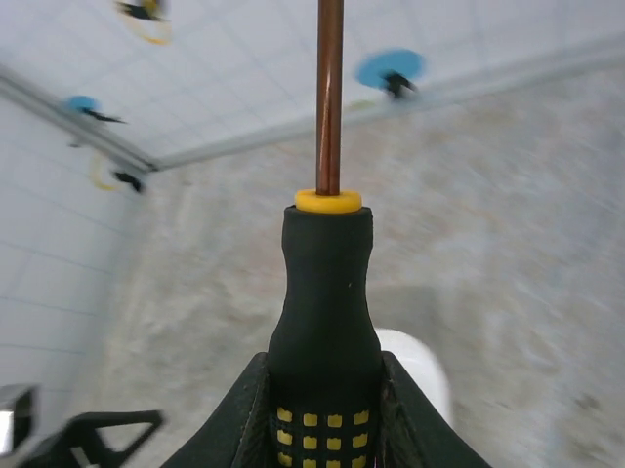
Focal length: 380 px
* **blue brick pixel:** blue brick not visible
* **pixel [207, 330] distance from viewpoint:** 524 mm
